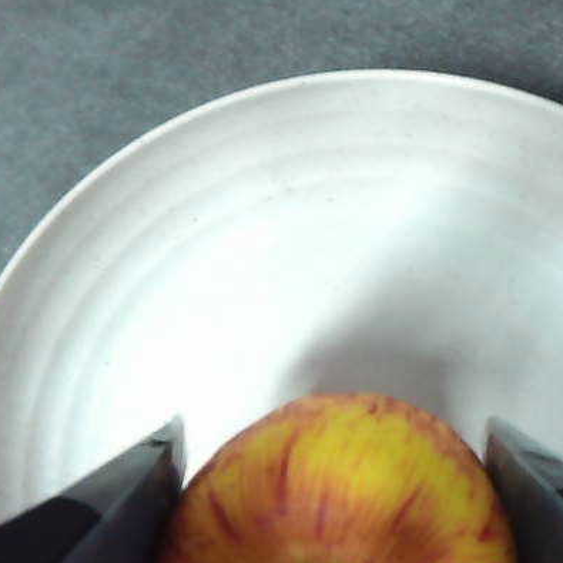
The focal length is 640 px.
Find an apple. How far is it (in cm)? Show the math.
Position in the image: (339, 532)
Edges: (171, 526), (508, 526)
Span in the image = 508 - 171 = 337 px
Actual span: about 5.3 cm
Depth = focal length * actual span / span in the image = 640 * 5.3 / 337 = 10.1 cm
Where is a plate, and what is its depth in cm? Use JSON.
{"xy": [339, 231], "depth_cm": 15.5}
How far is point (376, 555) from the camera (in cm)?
9.1
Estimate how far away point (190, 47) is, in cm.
16.8
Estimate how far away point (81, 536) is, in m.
0.09
